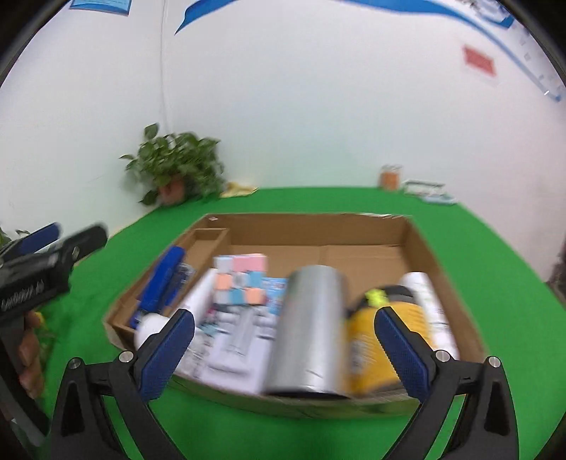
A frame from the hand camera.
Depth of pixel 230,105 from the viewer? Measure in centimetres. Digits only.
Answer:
81.9
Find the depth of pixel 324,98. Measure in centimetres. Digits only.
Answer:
75.6
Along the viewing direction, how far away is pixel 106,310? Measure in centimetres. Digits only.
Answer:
33.8
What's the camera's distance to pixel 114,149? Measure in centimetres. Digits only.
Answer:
64.0
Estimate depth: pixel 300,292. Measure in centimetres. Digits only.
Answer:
24.8
